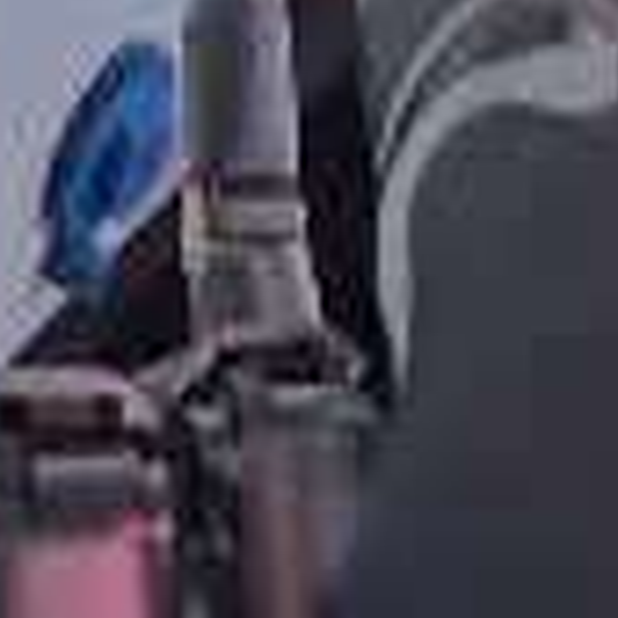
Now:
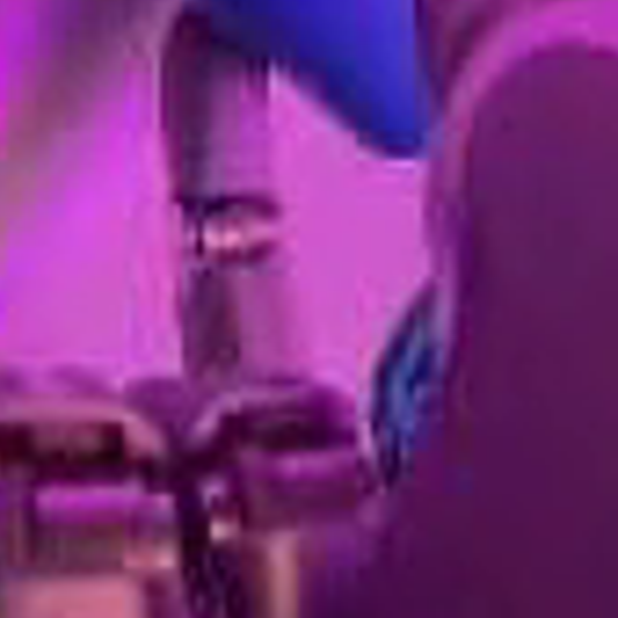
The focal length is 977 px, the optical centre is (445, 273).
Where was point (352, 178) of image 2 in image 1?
out of view
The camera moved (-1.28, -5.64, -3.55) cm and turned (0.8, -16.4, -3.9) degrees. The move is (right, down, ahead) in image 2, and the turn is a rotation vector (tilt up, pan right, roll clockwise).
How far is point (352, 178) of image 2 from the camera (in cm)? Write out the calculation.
Same point in image 1: out of view, so can't triangulate
Depth by eye ≈ 23.6 cm
